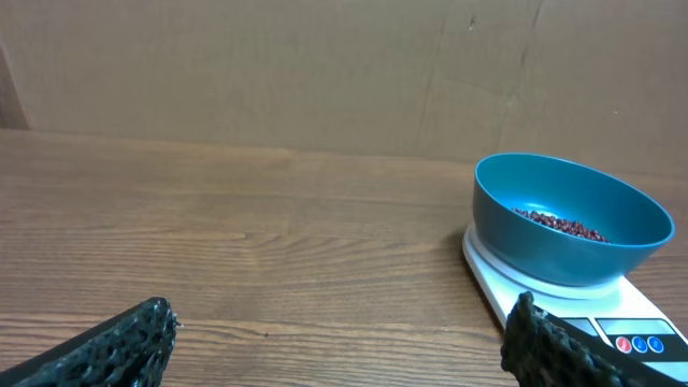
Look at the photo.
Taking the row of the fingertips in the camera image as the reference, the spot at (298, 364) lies below it.
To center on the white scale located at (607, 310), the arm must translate right.
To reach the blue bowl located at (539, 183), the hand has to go right.
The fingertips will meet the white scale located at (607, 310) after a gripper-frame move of 236 mm to the right, 157 mm down and 163 mm forward.
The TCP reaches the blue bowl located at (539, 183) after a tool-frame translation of 225 mm to the right, 94 mm down and 300 mm forward.
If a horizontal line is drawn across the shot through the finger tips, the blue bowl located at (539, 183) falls above it.
